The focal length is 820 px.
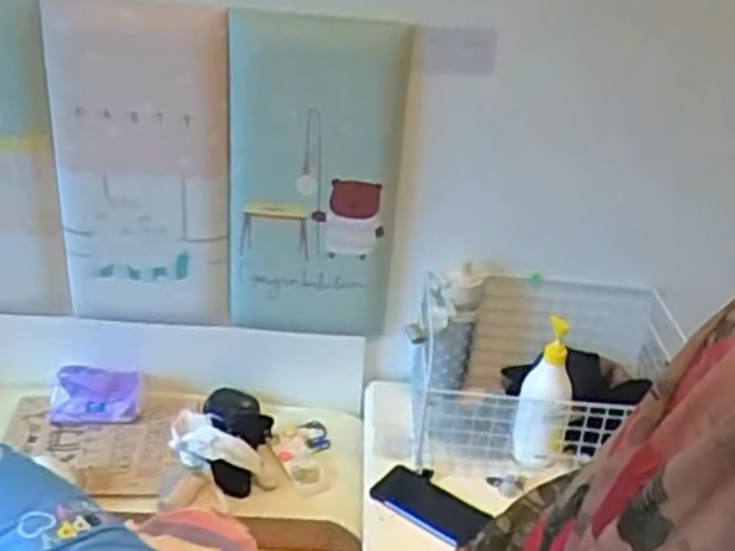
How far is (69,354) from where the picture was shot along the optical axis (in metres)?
1.353

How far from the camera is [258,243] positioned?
1.234m

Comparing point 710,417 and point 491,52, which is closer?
point 710,417

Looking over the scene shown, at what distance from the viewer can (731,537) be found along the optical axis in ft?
0.788

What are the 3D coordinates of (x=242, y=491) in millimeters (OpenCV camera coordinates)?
(-180, 310, 1186)

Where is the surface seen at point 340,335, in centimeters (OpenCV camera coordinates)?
(-4.3, 9.6, 132.1)

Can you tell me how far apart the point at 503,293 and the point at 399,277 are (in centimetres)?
16.7

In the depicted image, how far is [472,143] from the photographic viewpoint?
1384 millimetres

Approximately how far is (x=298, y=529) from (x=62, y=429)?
1.371 ft

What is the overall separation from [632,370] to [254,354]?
63.6 centimetres

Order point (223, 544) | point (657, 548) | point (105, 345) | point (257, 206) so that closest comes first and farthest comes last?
point (657, 548), point (223, 544), point (257, 206), point (105, 345)

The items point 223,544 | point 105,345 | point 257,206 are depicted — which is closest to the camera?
point 223,544

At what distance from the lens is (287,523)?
1140 millimetres

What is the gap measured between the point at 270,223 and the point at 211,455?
0.347 m

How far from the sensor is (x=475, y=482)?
1185 mm

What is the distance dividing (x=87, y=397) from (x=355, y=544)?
0.484 metres

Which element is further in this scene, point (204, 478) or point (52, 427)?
point (52, 427)

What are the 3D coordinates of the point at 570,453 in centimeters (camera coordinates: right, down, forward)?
(29.0, 25.3, 117.0)

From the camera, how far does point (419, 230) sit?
4.467ft

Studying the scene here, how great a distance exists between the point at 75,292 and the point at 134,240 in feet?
0.478

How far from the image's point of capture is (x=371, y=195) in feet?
4.010

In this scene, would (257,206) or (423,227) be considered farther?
(423,227)

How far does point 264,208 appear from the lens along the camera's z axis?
120.6 cm
